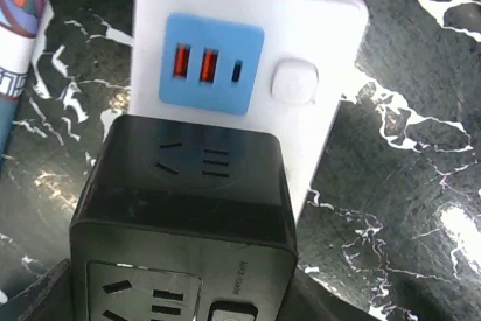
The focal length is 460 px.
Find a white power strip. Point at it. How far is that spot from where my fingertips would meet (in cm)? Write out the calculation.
Where the fingertips would meet: pixel (177, 267), depth ≈ 14.9 cm
White power strip: pixel (246, 46), depth ≈ 15.8 cm
Forward = object depth − fingertip depth = 15.8 − 14.9 = 0.9 cm
Right of the fingertips ≈ 2.4 cm
Down from the fingertips ≈ -7.5 cm
Straight-line distance = √(forward² + right² + down²) = √(0.9² + 2.4² + (-7.5)²) = 7.9 cm
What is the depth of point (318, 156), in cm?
18.1
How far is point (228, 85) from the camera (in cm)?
16.6
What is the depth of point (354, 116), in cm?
20.0
